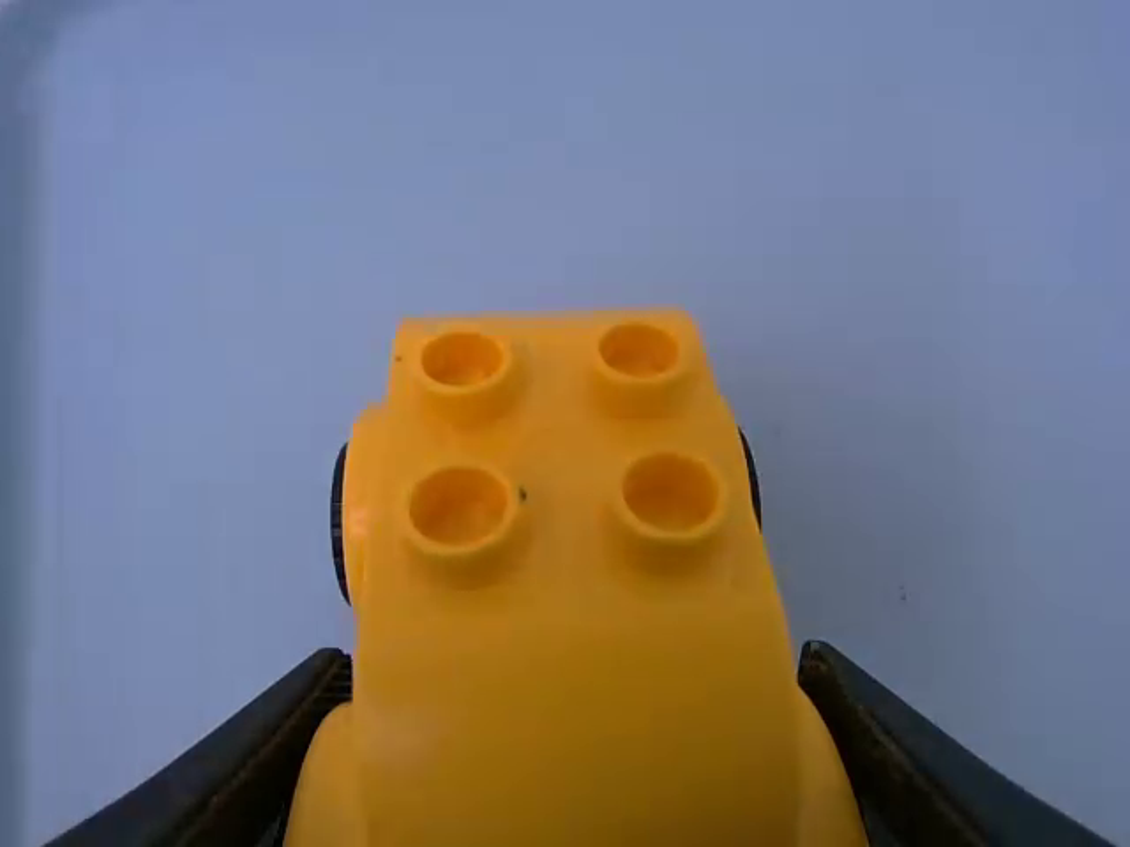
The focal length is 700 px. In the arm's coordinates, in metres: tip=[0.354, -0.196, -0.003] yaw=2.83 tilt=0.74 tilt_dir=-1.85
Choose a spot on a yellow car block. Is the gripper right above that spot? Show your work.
Yellow car block: pixel (565, 532)
Going straight down, the gripper lands at: (572, 685)
Error right in the picture ≈ 0.000 m
Error up in the picture ≈ 0.015 m
Picture right, in the arm's axes = (cos(yaw), sin(yaw)) = (cos(2.83), sin(2.83)) = (-0.952, 0.307)
Picture up, in the arm's axes = (-sin(yaw), cos(yaw)) = (-0.307, -0.952)
Move = error right * picture right + error up * picture up = 0.000 * (-0.952, 0.307) + 0.015 * (-0.307, -0.952) = (-0.005, -0.014) m
Goal = tip + move = (0.354, -0.196) + (-0.005, -0.014) = (0.349, -0.210) m
Distance to move = sqrt((-0.005)^2 + (-0.014)^2) = 0.015 m
Lined up (within 0.02 m)? 0.015 < 0.02, so yes
